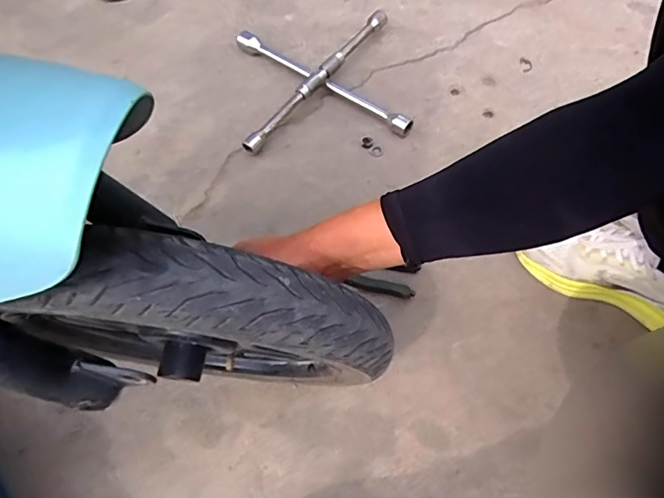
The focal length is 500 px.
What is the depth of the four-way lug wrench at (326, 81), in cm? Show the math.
Edge pixels: (242, 142), (412, 121)
Real size across the line of sight ≈ 28.2 cm
Apparent size = √((412 − 242)² + (142 − 121)²) = 171 px
Depth = focal length × real size / apparent size = 500 × 28.2 / 171 = 82.5 cm
